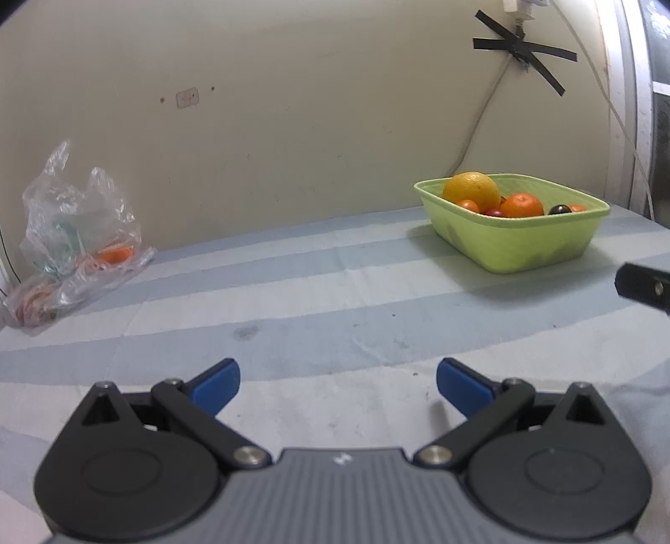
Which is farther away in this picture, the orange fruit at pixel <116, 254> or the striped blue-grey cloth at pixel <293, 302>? orange fruit
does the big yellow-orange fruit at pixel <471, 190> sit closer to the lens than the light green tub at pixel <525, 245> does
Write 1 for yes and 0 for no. 0
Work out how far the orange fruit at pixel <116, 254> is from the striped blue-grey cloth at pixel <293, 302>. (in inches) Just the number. 12.3
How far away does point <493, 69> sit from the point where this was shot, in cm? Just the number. 36.5
